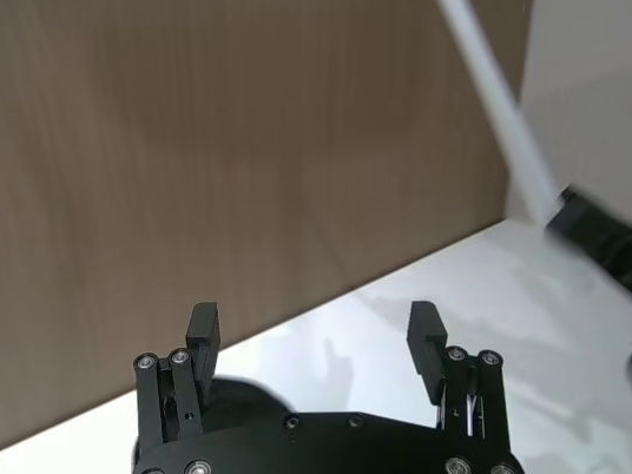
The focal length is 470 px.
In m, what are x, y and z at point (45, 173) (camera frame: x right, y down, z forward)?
(-0.175, -0.041, 0.292)

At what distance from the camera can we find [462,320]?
49.2 centimetres

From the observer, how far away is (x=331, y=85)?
429mm

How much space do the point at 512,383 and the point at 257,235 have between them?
0.26m

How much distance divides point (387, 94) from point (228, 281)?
249mm

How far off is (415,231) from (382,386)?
0.24 meters

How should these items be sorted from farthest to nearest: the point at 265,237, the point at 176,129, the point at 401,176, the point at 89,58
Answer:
the point at 401,176, the point at 265,237, the point at 176,129, the point at 89,58

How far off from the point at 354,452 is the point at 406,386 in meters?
0.33

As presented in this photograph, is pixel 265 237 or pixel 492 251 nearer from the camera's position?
pixel 265 237

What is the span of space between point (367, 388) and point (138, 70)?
1.022 feet

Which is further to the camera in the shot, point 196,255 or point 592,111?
point 592,111

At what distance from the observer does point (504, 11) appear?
1.862ft

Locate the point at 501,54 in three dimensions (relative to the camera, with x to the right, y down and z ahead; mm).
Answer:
(240, -236, 601)

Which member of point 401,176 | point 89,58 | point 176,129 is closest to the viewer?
point 89,58

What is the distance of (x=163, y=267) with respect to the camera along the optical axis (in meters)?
0.38

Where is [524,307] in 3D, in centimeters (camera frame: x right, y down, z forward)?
(22.5, 7.6, 51.3)

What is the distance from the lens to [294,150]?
1.391 feet

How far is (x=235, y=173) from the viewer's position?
389mm

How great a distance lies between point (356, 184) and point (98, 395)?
1.035 ft

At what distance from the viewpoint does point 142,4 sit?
297 mm

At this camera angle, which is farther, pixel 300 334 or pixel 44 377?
pixel 300 334

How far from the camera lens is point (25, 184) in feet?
0.94

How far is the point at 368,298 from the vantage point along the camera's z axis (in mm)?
531
